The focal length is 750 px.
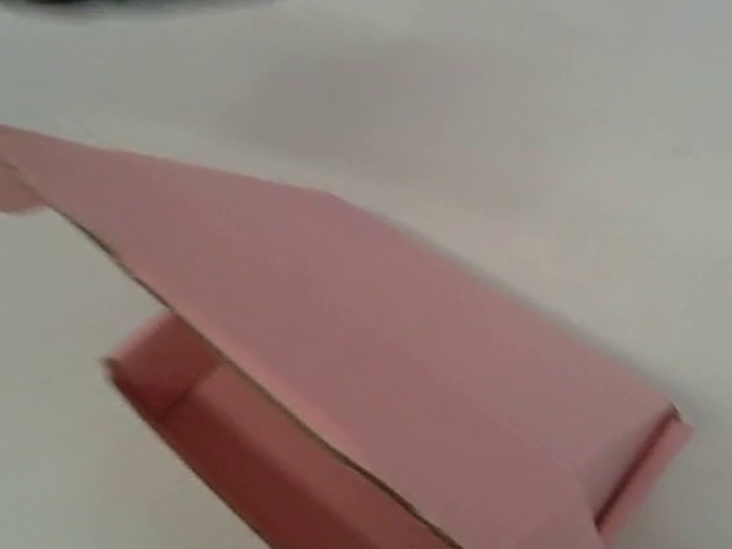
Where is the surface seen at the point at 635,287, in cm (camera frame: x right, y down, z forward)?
(10.4, 0.5, 28.6)

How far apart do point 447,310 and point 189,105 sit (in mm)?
183

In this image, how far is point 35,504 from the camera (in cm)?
25.0

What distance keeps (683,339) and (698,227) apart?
2.23 inches

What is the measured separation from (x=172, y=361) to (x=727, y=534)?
0.631ft

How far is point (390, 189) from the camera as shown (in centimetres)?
32.9

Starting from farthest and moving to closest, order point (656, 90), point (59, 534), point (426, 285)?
point (656, 90) → point (426, 285) → point (59, 534)

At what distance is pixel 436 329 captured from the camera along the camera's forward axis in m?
0.28

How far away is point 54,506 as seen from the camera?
249mm

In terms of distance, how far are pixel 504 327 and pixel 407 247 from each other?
54 millimetres

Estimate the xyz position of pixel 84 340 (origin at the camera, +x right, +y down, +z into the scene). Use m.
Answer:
(-0.111, 0.026, 0.292)

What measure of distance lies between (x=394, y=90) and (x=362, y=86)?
17mm

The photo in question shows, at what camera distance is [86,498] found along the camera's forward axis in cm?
25.0

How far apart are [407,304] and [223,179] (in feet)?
0.37

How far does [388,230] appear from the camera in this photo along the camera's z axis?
1.032 ft

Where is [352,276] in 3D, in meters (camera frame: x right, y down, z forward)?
(-0.005, 0.001, 0.301)

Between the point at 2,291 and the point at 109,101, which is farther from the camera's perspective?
the point at 109,101

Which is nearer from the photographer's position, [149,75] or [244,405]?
[244,405]

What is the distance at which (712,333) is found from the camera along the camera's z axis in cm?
27.1

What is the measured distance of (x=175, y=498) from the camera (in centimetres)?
24.7

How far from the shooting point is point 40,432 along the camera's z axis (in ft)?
0.88

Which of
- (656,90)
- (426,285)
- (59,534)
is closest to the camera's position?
(59,534)

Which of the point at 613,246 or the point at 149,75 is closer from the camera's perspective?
the point at 613,246
